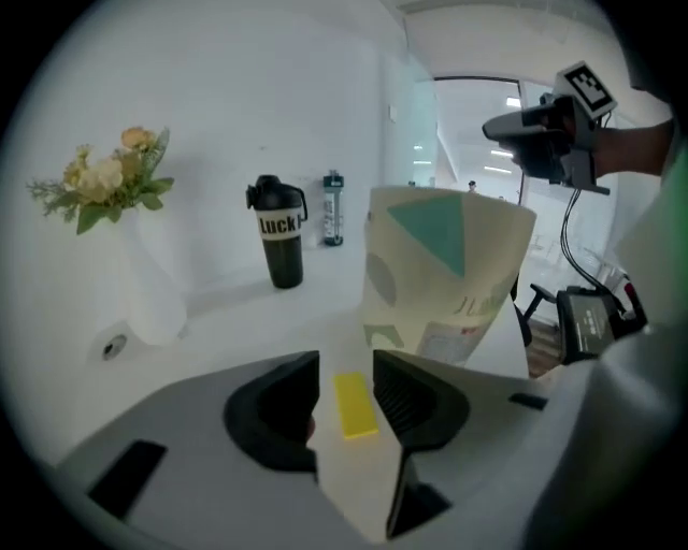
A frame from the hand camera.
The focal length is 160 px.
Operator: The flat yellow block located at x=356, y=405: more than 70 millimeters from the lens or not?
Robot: Yep
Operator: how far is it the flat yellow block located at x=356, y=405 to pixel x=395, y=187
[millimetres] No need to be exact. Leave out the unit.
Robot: 192
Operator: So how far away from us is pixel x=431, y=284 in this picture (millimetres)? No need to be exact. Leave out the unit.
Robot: 117
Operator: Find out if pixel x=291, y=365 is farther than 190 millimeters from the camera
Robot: Nope
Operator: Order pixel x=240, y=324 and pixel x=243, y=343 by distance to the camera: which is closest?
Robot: pixel x=243, y=343
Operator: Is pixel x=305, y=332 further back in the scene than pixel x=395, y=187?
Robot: Yep
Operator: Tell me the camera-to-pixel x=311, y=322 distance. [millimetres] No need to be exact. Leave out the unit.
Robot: 240
